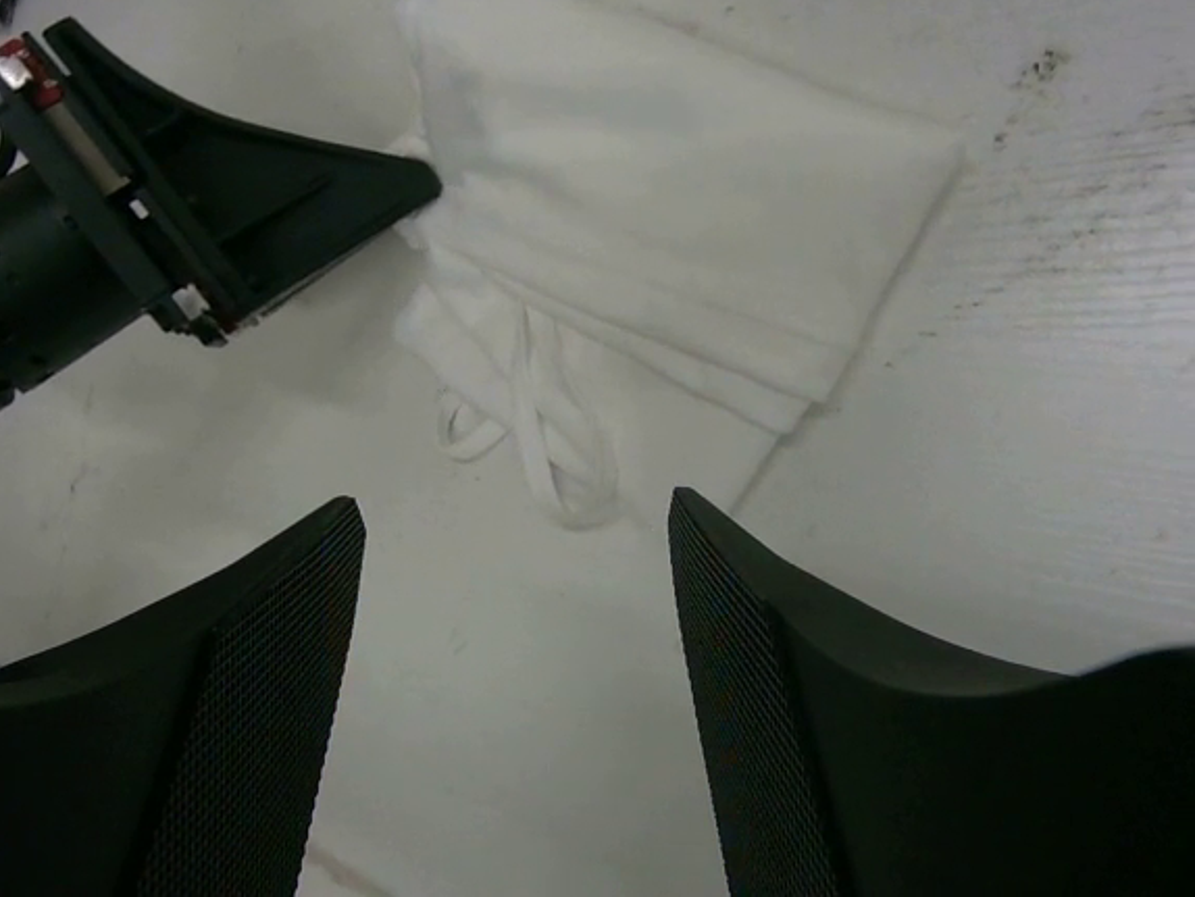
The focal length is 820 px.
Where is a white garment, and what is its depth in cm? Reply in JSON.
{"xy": [669, 232], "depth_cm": 24.5}
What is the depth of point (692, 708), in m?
0.231
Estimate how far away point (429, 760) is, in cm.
28.5
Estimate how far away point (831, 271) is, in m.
0.216
